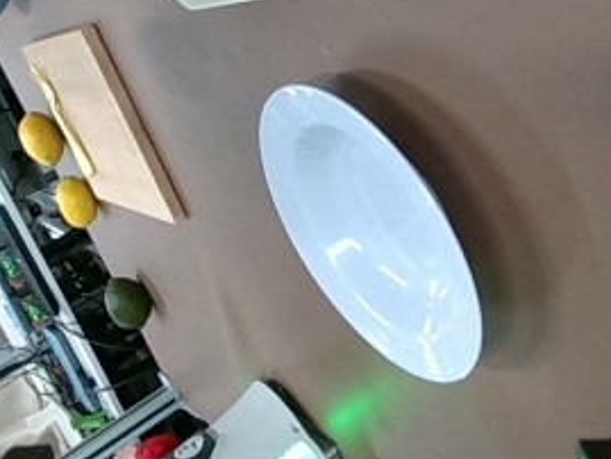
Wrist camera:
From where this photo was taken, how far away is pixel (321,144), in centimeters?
59.3 cm, roughly.
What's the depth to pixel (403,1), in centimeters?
Maybe 46.6 cm.
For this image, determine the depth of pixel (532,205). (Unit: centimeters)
Depth: 46.5 cm.
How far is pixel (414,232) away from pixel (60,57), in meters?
approx 0.664 m
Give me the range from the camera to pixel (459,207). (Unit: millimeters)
Approximately 530 mm.
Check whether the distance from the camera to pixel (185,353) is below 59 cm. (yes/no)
no
